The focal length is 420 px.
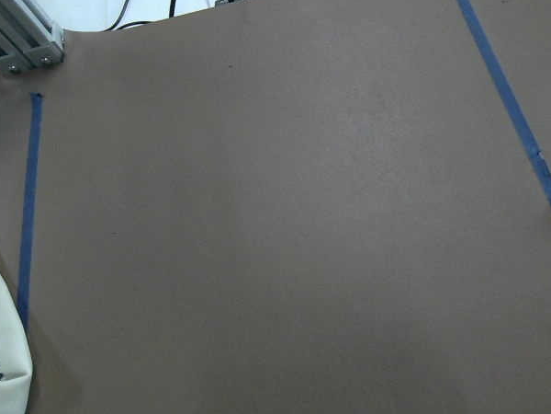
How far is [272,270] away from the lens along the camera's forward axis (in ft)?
1.002

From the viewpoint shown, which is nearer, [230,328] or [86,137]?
[230,328]

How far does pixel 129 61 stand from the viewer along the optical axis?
0.404 m

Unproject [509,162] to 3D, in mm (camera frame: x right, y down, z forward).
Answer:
(172, -33, 310)

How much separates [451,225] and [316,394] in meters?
0.147

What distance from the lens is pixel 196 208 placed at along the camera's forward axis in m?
0.334

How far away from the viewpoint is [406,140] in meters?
0.329

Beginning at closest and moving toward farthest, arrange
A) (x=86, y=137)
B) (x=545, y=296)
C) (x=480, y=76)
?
1. (x=545, y=296)
2. (x=480, y=76)
3. (x=86, y=137)

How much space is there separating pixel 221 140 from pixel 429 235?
0.590ft

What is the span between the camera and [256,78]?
37.4 cm

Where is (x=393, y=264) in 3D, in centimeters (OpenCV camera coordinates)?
(8.2, 4.0, 29.5)

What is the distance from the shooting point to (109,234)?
337 mm

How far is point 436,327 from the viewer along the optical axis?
0.275 metres

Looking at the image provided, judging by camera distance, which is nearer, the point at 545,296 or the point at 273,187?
the point at 545,296

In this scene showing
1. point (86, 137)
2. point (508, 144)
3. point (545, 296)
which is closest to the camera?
point (545, 296)

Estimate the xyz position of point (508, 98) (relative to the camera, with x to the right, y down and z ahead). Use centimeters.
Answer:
(18.3, -8.5, 32.9)

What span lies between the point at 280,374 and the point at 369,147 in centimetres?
17.9

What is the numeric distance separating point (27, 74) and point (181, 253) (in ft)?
0.836

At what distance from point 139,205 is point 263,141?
0.369 ft

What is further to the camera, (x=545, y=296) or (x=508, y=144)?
(x=508, y=144)

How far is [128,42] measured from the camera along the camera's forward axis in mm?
412

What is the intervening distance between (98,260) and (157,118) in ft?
0.430

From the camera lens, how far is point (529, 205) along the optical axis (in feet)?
0.970
